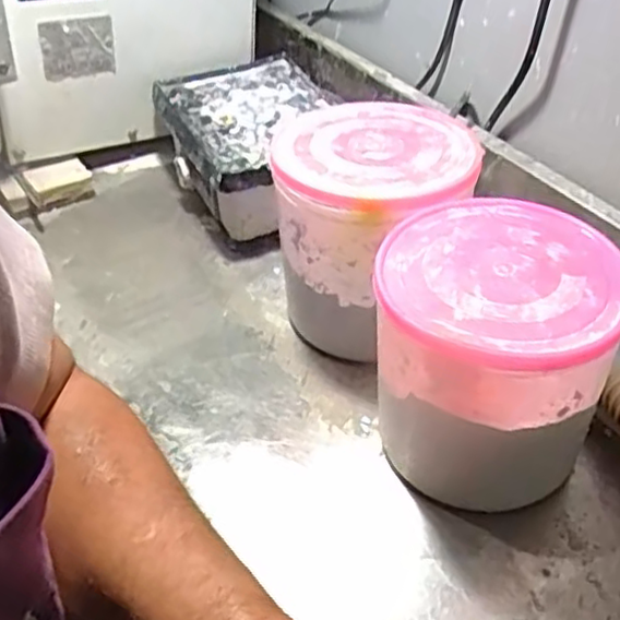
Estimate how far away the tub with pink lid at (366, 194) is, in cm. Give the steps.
Opposite edges: (373, 101), (373, 362)
Real size ≈ 21.6 cm
Apparent size = 362 − 101 = 261 px
Focal length ≈ 750 px
Distance from the camera = focal length × real size ÷ apparent size = 750 × 21.6 ÷ 261 = 62.1 cm
